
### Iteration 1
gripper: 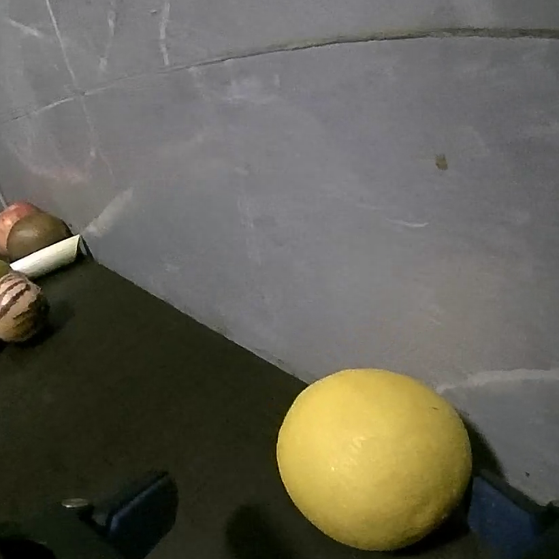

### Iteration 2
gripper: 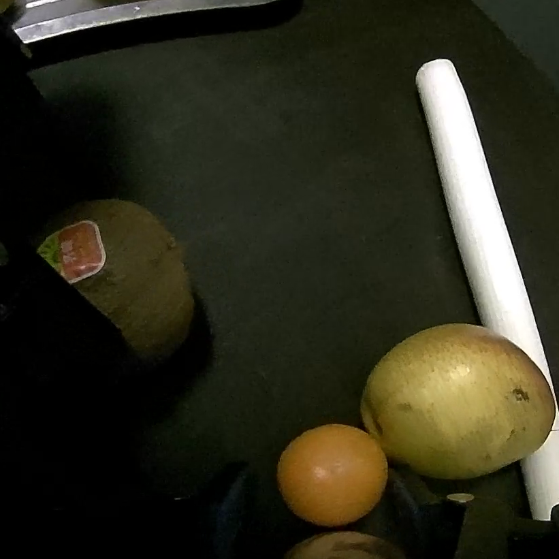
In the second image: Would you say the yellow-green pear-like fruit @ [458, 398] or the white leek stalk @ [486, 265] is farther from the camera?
The white leek stalk
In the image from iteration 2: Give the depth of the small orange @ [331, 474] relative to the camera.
Approximately 15.3 centimetres
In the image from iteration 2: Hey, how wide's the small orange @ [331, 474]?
Approximately 3.5 centimetres
